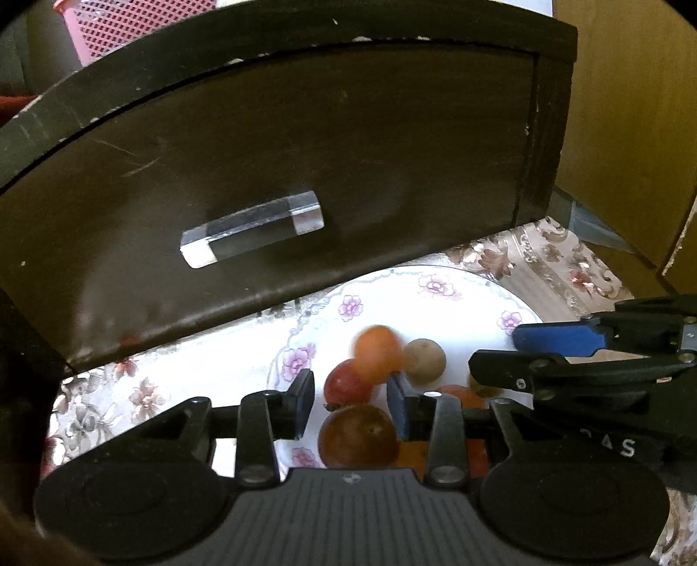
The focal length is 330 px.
Q: Where in the image can you see a white floral plate? (Use missing if it's out of view.)
A: column 435, row 305
Q: Now find how far pixel column 220, row 233 is from the orange fruit at column 377, row 353. (in millimetres) No need to be exact. Leave out the unit. (Use missing if it's out of view.)
A: 117
Q: Tell me the distance between the camera and pixel column 519, row 161. (in millimetres) No need to be exact. Leave out the unit.
A: 224
